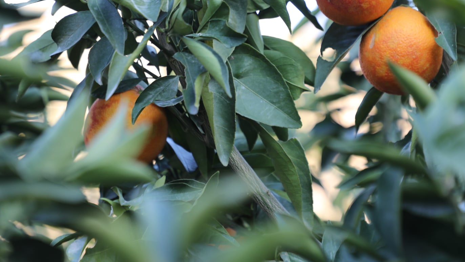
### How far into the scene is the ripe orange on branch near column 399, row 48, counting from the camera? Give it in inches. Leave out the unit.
25.3

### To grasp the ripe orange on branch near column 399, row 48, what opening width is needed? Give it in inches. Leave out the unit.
2.9

